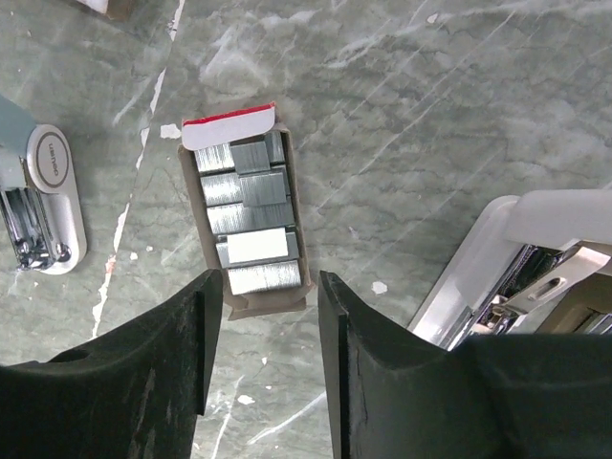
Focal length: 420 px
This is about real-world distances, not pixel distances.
I want to know how far the point at <350, 98> is from the point at <563, 32>.
About 0.077 meters.
Depth-wise, the point at <425, 254> or the point at <294, 22>: which comes first?
The point at <294, 22>.
Need depth of the point at <350, 98> from the camera.
About 0.158 meters.
Which sits further from the lens, the point at <335, 37> or the point at <172, 201>?
The point at <172, 201>.
Q: distance between the point at <425, 254> and the point at <486, 145>?
About 0.051 meters.
Can you tell how far the point at <563, 32> is from the camera?
About 0.150 meters.
Estimate the camera's range to the point at <486, 145>.
About 0.166 meters.
How far is the point at <294, 22> located from the point at <172, 201>?
About 0.085 meters.
